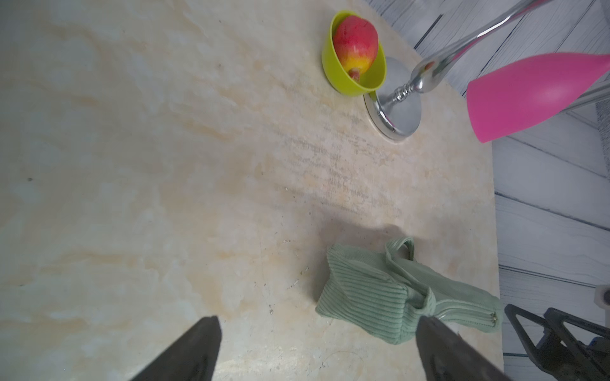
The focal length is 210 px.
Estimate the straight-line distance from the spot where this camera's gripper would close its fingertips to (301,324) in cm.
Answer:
20.2

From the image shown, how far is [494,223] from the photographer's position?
623 millimetres

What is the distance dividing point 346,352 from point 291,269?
14.4 cm

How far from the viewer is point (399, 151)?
42.9 cm

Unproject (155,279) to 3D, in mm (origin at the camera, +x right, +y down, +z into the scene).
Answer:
(-145, 69, 198)

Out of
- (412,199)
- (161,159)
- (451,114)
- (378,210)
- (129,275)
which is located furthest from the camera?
(451,114)

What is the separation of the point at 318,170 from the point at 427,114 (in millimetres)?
359

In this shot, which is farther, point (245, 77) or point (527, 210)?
point (527, 210)

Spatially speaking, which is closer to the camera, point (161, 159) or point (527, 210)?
point (161, 159)

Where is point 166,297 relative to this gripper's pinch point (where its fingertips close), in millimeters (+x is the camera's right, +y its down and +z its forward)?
(-137, 36, 106)

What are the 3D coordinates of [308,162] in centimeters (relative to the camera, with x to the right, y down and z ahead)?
(-0.3, -5.1, 30.8)

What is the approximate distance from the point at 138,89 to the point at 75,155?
0.079 m

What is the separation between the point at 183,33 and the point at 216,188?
6.56 inches

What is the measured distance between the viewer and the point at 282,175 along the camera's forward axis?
28.3 centimetres

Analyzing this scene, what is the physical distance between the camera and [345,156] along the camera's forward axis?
34.9 cm

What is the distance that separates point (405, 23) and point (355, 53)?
27.6 cm

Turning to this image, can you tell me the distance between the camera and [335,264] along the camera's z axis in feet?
0.816

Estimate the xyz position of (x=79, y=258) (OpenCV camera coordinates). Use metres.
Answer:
(-0.190, 0.044, 0.173)

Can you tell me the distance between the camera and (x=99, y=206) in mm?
184

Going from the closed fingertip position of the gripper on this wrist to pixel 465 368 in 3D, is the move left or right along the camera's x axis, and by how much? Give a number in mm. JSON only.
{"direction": "right", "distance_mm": 48}

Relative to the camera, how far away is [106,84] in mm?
197

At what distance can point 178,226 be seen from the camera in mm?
213

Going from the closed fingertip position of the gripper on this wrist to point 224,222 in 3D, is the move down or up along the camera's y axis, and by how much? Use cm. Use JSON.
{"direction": "up", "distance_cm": 2.7}

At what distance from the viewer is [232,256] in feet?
0.777

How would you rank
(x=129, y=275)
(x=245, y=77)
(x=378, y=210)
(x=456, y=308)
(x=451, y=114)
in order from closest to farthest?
(x=129, y=275), (x=456, y=308), (x=245, y=77), (x=378, y=210), (x=451, y=114)

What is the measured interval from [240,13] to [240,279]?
12.39 inches
